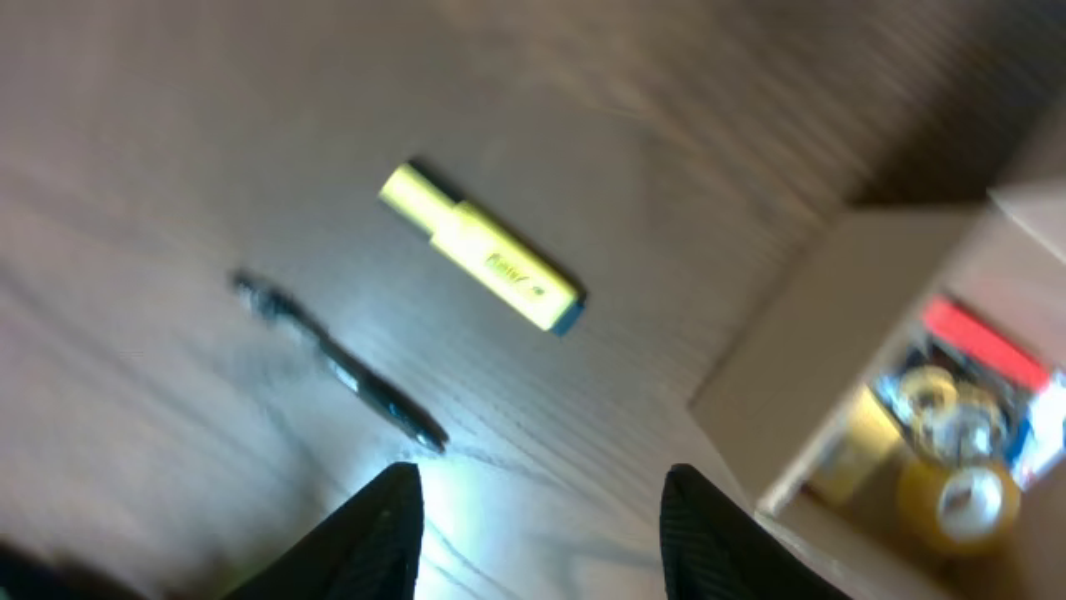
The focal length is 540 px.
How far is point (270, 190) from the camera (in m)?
0.274
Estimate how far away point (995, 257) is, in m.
0.216
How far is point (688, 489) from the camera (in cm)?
8.2
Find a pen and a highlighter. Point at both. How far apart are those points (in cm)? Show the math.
Pen: pixel (275, 307), depth ≈ 28.3 cm
Highlighter: pixel (472, 240), depth ≈ 26.6 cm
Offset in the image plane ≈ 11.1 cm
Depth offset = 28.3 - 26.6 = 1.7 cm
Distance = sqrt(offset in the image plane^2 + depth offset^2) = sqrt(11.1^2 + 1.7^2) = 11.2 cm
